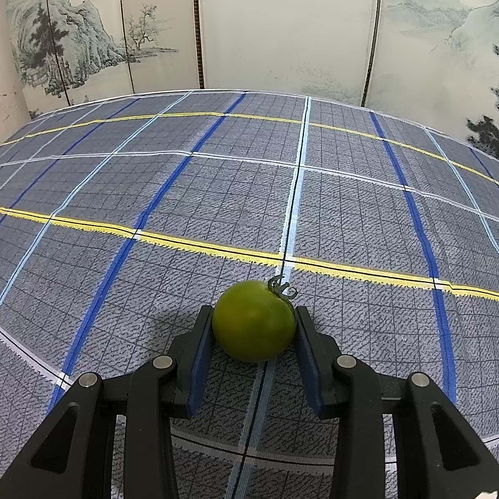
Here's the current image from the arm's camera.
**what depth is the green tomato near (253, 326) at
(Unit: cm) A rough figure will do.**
10 centimeters.

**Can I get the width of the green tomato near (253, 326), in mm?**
35 millimeters.

